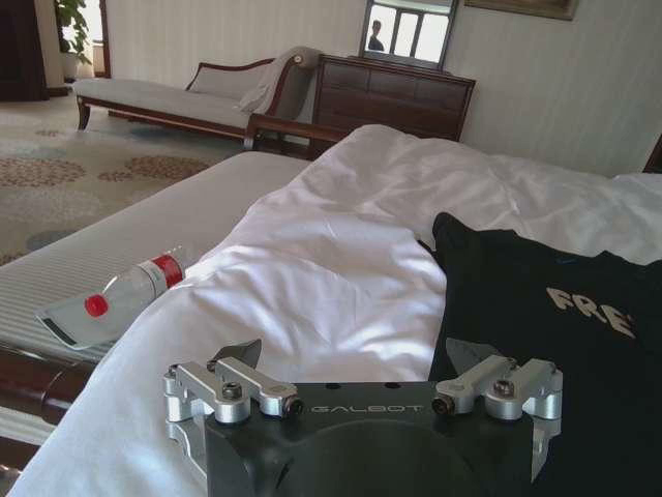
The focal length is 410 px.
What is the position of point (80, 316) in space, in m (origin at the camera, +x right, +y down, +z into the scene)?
(-0.377, 0.092, 0.603)

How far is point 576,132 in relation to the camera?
3.34 m

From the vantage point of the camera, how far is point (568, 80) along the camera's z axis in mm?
3205

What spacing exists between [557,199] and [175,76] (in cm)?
370.0

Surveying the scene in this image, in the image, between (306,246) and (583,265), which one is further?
(583,265)

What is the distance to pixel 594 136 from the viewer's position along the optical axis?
3326mm

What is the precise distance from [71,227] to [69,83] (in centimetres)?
371.5

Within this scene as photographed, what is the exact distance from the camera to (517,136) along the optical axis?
343.2 centimetres

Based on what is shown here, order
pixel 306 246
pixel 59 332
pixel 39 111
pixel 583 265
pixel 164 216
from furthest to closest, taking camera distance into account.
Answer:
pixel 39 111, pixel 164 216, pixel 583 265, pixel 59 332, pixel 306 246

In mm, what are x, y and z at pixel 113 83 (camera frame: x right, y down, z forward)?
(-1811, -1407, 3324)

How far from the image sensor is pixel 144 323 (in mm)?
358

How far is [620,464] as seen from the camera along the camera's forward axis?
0.34 metres

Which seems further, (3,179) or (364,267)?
(3,179)

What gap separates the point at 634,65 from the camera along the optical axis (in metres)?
3.09

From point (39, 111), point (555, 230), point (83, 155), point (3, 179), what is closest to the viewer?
point (555, 230)

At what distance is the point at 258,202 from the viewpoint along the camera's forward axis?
2.201 ft

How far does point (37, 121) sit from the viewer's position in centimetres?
334.9

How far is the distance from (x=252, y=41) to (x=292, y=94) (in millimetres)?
845

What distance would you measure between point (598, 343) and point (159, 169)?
284.5cm

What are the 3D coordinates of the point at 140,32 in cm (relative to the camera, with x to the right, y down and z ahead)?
(-175.3, -201.1, 366.2)

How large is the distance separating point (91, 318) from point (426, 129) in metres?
2.89

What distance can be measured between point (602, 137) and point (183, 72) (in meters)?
3.67

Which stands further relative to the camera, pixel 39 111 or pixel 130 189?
pixel 39 111
